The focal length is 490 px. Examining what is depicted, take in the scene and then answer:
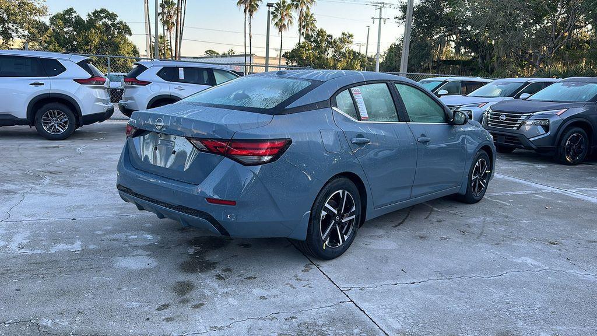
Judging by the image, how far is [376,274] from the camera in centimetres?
382

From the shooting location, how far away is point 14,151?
329 inches

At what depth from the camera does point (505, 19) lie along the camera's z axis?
1069 inches

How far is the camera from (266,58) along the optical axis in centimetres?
3962

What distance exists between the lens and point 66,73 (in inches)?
382

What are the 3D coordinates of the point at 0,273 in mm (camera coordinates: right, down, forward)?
(-2168, 767, 3539)

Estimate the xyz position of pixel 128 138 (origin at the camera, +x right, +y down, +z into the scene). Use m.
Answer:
(-1.45, -0.25, 4.13)

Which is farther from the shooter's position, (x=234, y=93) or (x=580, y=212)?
(x=580, y=212)

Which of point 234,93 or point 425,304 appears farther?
point 234,93

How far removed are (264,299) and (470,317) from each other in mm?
1375

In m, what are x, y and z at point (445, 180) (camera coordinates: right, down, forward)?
(1.60, 0.14, 5.29)

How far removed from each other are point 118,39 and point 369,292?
49876 millimetres

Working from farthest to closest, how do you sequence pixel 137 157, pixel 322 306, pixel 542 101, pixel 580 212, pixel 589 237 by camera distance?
pixel 542 101 > pixel 580 212 > pixel 589 237 > pixel 137 157 > pixel 322 306

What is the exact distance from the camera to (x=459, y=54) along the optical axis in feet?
128

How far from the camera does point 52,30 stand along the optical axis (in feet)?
134

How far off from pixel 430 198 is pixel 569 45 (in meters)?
29.8

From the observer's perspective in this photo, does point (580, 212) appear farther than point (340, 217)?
Yes

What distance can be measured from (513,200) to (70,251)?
5270 mm

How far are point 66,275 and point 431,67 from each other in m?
39.8

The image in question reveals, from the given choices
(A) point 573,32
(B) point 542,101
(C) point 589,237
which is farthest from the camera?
(A) point 573,32

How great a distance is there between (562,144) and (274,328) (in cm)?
829

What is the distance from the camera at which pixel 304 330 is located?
9.68 feet

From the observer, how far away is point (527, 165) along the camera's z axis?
30.7 feet
